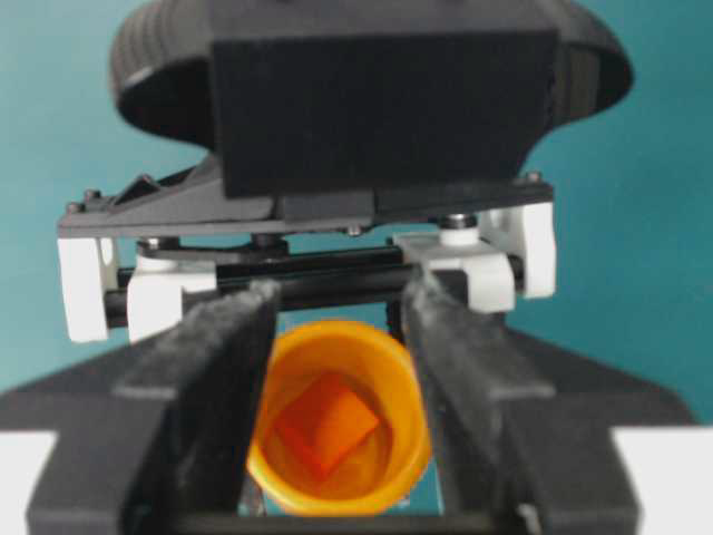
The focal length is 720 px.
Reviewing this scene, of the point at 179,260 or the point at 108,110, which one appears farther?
the point at 108,110

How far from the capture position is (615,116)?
42.9 cm

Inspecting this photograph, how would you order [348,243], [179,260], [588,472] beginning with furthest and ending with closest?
[348,243] > [179,260] > [588,472]

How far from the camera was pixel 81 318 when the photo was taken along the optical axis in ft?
0.625

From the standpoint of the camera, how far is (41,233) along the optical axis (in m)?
0.358

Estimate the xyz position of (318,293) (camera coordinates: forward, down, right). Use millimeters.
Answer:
(208, 5, -10)

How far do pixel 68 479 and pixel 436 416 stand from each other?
0.074 m

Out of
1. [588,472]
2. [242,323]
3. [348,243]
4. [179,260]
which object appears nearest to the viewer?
[588,472]

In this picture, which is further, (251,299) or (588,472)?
(251,299)

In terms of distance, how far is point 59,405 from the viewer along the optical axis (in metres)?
0.087

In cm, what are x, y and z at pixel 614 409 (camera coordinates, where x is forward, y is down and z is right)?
(8.6, 1.6, 3.1)

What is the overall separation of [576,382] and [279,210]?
0.105m

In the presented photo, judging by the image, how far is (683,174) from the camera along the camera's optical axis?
0.418 m

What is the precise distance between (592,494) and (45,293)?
0.320 m

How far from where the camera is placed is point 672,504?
74mm

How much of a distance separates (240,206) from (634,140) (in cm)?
31.7

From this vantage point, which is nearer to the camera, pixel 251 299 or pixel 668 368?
pixel 251 299

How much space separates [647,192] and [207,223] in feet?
1.014

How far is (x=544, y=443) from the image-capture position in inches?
3.17

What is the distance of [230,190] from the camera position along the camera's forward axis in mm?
102

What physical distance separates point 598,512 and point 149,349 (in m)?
0.067

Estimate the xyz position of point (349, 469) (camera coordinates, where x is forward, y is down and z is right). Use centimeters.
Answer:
(19.6, 5.2, -0.1)

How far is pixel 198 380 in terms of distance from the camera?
10.0 cm
